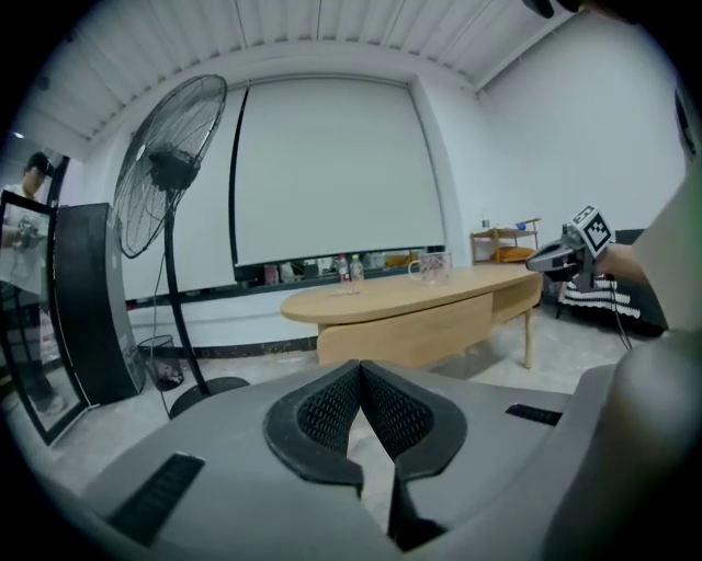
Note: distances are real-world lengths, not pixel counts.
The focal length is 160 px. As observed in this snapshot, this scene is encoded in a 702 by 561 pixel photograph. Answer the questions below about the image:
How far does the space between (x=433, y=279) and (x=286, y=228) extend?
1051 mm

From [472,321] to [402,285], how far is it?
0.752 feet

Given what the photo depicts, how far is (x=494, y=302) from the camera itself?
13.20 inches

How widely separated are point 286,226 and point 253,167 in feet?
1.866

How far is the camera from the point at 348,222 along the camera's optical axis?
1.193 metres

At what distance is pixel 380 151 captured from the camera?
119.7cm

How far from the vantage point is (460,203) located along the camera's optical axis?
1158 millimetres

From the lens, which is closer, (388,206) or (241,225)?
(241,225)

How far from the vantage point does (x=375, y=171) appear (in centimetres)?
120.4

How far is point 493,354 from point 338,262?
1120 millimetres

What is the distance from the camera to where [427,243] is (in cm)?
133.9

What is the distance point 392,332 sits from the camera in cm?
27.2

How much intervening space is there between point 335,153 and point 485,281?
1351 mm

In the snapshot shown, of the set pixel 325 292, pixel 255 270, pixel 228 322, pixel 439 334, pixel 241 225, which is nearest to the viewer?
pixel 439 334

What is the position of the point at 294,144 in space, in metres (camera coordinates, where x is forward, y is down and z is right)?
(1.056, -1.078, -0.481)

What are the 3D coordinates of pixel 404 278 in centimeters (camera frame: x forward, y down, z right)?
(67.5, -0.4, 20.4)

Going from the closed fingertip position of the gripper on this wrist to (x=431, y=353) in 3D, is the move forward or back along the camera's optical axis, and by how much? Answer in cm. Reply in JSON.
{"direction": "forward", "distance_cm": 18.7}

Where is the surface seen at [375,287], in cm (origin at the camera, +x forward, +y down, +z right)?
(52.1, 2.5, 6.5)

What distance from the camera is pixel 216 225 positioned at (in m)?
0.988

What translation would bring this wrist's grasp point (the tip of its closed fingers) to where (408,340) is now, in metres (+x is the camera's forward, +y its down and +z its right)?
(0.171, 0.056, 0.088)

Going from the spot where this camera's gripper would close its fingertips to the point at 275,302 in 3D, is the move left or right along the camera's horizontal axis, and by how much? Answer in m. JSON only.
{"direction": "left", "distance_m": 0.518}

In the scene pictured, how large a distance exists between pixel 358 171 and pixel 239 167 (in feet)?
3.073

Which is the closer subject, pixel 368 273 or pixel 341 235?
pixel 341 235

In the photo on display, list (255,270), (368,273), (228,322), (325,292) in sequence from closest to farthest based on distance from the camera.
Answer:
(325,292) → (228,322) → (255,270) → (368,273)

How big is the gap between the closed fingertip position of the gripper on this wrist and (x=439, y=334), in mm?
248

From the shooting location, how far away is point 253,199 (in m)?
1.040

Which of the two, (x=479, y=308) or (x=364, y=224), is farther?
(x=364, y=224)
